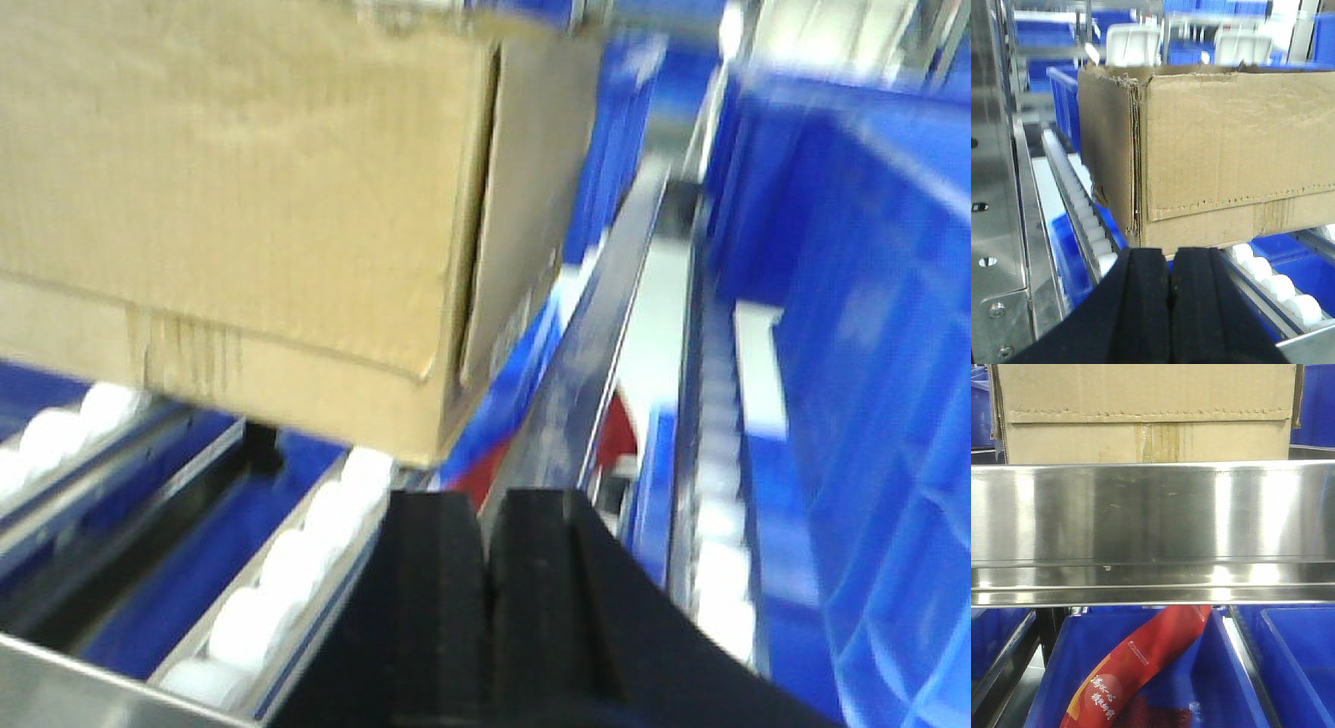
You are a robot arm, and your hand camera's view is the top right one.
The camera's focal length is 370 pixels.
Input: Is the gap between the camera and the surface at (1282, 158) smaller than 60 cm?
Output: yes
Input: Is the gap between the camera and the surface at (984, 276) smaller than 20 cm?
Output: no
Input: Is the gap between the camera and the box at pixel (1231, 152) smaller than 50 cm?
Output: yes
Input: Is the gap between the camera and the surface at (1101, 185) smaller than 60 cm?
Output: yes
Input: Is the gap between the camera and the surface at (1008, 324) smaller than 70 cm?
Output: yes
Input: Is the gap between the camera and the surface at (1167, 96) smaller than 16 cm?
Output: no
